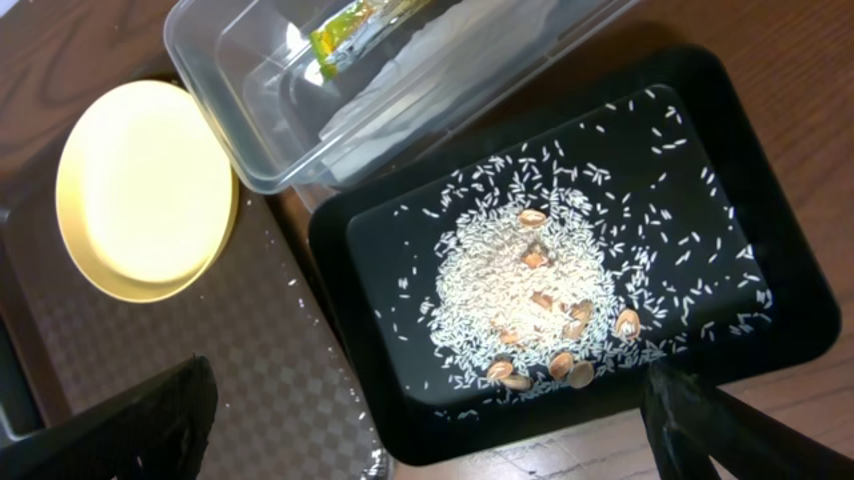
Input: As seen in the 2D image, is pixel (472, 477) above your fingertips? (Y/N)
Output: N
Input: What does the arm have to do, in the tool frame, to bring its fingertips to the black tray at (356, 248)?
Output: 5.2 cm to the left, 7.2 cm down, 22.3 cm forward
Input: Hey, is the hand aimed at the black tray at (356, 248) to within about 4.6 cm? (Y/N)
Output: N
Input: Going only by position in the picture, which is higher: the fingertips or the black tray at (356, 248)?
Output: the black tray at (356, 248)
